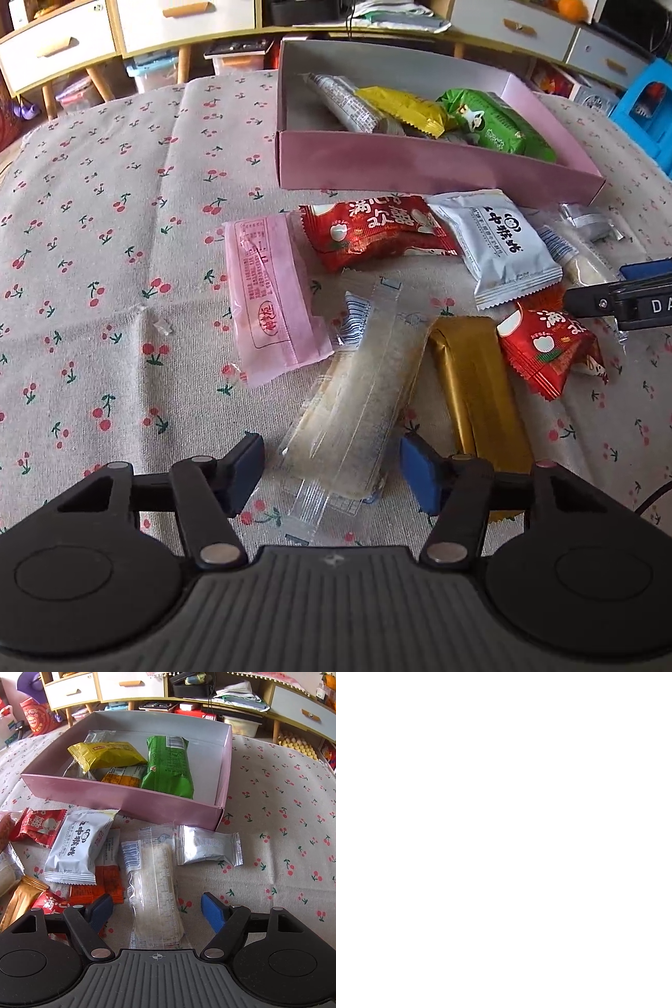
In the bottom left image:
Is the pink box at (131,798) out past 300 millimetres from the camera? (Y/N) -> N.
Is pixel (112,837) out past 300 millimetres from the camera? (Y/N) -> N.
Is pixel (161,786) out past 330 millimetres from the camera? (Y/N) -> N.
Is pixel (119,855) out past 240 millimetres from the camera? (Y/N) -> N.
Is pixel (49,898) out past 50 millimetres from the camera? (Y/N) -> Y.
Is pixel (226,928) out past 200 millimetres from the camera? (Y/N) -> N.
